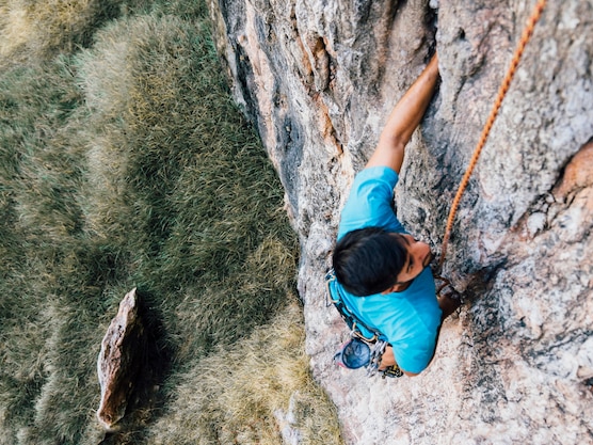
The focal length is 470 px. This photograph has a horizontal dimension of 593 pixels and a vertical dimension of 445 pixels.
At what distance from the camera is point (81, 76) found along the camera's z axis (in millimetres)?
5717

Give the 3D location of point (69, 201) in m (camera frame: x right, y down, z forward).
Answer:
(-2.46, -0.23, 5.13)

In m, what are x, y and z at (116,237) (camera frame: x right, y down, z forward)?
(-1.86, 0.15, 4.90)

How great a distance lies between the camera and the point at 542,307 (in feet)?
5.72

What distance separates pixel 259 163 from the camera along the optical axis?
16.3ft

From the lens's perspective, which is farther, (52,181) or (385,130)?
(52,181)

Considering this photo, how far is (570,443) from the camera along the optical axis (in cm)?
178

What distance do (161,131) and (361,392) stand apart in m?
3.25

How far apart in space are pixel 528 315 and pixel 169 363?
3.77 meters

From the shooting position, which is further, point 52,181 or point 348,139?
point 52,181

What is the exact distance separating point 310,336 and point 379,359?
174cm

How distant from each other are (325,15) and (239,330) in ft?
10.5

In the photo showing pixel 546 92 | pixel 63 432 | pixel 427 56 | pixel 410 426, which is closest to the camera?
pixel 546 92

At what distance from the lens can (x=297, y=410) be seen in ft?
12.6

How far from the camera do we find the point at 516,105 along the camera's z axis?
153 cm

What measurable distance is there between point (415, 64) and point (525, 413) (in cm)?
150

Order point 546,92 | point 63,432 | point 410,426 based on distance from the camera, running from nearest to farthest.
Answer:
point 546,92
point 410,426
point 63,432

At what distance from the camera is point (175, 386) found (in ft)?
15.0

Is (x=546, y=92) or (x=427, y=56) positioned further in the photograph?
(x=427, y=56)

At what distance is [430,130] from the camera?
197 centimetres

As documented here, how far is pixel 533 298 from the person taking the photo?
1.77 metres

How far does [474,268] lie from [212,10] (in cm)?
395

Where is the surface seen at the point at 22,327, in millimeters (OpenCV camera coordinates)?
(-2905, 1110, 5011)
